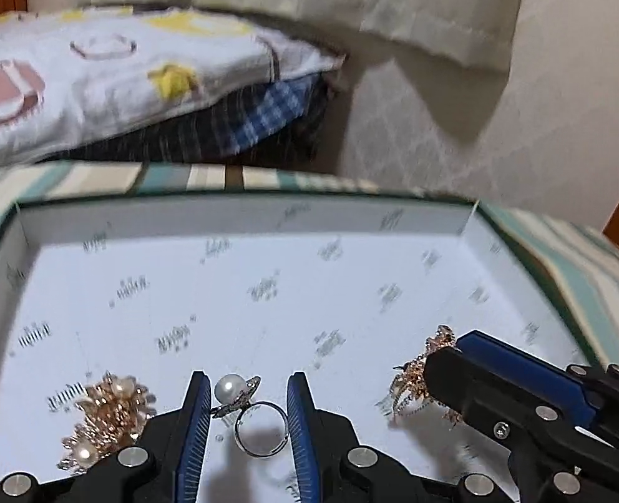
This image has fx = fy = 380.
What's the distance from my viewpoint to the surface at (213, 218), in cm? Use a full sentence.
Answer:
In camera coordinates, the surface at (213, 218) has a depth of 22.8 cm.
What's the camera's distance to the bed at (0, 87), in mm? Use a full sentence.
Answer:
In this image, the depth of the bed at (0, 87) is roughly 378 mm.
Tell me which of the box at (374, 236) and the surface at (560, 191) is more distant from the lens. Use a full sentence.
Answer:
Of the box at (374, 236) and the surface at (560, 191), the one sitting further away is the surface at (560, 191).
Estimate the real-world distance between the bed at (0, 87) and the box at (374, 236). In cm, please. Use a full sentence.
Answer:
The real-world distance between the bed at (0, 87) and the box at (374, 236) is approximately 53.8 cm.
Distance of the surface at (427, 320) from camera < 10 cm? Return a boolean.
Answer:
false
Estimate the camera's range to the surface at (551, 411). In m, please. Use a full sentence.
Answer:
From the viewpoint of this photo, the surface at (551, 411) is 0.081 m away.
